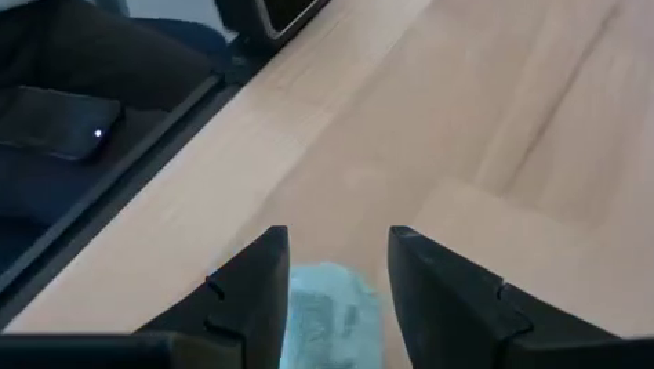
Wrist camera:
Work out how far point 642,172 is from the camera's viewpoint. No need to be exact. roughly 15 cm
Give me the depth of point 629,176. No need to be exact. roughly 15 cm
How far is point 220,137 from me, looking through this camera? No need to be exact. roughly 17 cm
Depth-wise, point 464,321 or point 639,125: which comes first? point 464,321
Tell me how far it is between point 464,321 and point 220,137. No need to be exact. roughly 13 cm
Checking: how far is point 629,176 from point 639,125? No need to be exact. roughly 2 cm
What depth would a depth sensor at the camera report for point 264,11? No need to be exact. roughly 18 cm
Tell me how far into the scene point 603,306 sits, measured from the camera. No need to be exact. roughly 13 cm
